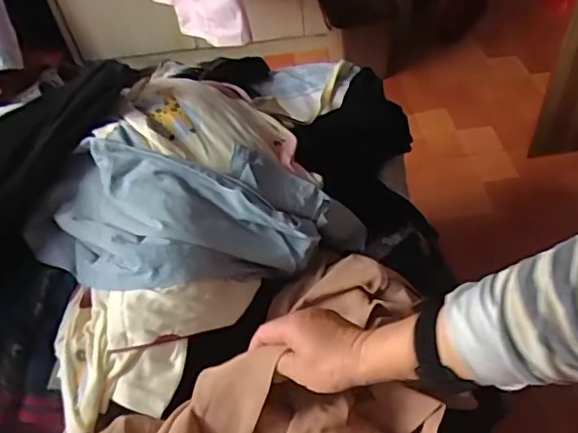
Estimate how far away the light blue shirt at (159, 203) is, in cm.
66.0
